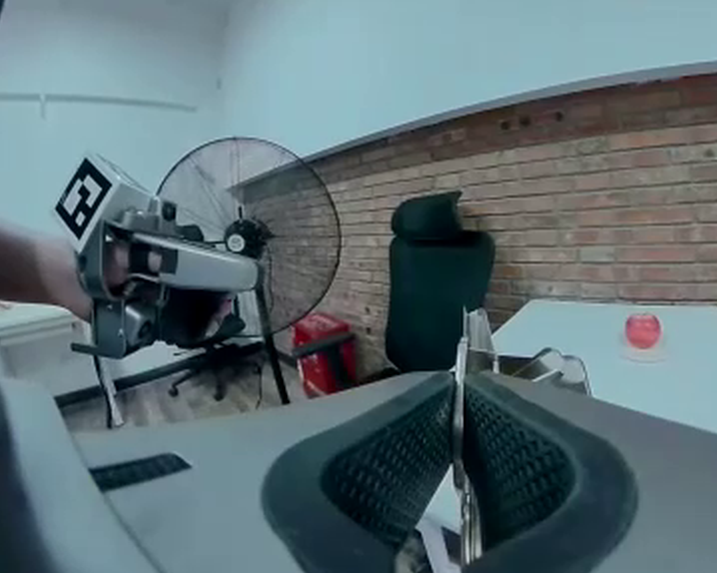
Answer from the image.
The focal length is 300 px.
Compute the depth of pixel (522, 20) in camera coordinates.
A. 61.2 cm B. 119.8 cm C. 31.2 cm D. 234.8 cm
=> A
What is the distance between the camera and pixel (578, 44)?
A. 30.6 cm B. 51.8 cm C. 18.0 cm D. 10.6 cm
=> B
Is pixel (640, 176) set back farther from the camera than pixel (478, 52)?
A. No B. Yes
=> A
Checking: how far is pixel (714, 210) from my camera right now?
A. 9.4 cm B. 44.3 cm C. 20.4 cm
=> B
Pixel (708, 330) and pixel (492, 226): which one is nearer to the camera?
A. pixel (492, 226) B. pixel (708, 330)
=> B
